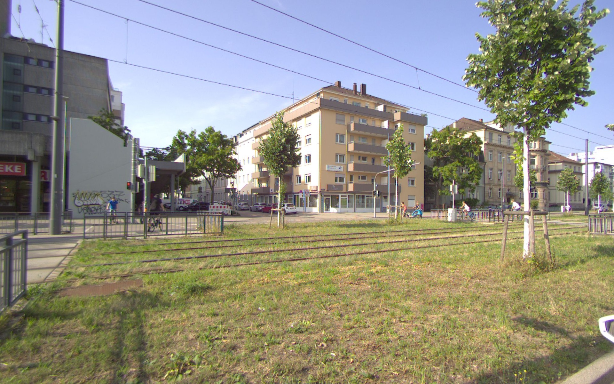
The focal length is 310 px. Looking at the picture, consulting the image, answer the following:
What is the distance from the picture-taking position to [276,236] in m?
12.3

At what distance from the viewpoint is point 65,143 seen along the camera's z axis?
1058 inches

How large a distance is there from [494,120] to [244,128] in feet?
229

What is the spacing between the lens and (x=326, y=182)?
43913 millimetres

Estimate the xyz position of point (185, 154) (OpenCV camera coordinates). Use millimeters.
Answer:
(-15034, -4629, 38234)

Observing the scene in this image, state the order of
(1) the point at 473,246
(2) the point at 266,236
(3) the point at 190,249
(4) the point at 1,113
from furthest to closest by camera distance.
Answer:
(4) the point at 1,113 → (2) the point at 266,236 → (1) the point at 473,246 → (3) the point at 190,249

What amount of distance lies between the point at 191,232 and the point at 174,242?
2.33m

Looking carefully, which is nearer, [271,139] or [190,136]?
[271,139]

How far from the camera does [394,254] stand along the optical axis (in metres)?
8.66

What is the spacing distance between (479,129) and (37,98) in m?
74.4

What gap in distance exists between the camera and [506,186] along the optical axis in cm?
6983

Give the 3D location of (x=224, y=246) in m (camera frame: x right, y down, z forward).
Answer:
(-2.68, 1.59, 10.00)

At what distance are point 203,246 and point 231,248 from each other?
932 millimetres

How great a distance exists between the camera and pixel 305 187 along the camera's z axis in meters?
43.8

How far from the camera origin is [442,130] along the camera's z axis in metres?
48.7

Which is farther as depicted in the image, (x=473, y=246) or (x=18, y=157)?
(x=18, y=157)

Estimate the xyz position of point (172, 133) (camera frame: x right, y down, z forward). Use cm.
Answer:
(-1526, -649, 3517)

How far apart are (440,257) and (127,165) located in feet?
95.8

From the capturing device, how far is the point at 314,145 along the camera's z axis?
4447 cm

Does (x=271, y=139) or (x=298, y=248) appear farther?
(x=271, y=139)

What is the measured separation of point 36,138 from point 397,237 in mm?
29059

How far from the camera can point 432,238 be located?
41.3 ft

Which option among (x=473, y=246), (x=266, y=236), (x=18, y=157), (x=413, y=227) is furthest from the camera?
(x=18, y=157)
